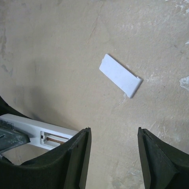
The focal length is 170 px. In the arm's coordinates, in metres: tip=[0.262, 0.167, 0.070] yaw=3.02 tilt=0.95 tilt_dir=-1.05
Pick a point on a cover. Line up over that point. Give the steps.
Cover: pixel (120, 76)
Going straight down, the gripper lands at: (148, 116)
Gap right in the picture ≈ -0.037 m
Gap up in the picture ≈ 0.045 m
Picture right, in the arm's axes = (cos(yaw), sin(yaw)) = (cos(3.02), sin(3.02)) = (-0.993, 0.121)
Picture up, in the arm's axes = (-sin(yaw), cos(yaw)) = (-0.121, -0.993)
Move = gap right × picture right + gap up × picture up = -0.037 × (-0.993, 0.121) + 0.045 × (-0.121, -0.993) = (0.031, -0.049) m
New position = tip + move = (0.262, 0.167) + (0.031, -0.049) = (0.293, 0.118) m
Distance to move = √(0.031² + (-0.049)²) = 0.058 m
Lined up before the move (within 0.02 m)? 0.058 ≥ 0.02, so no
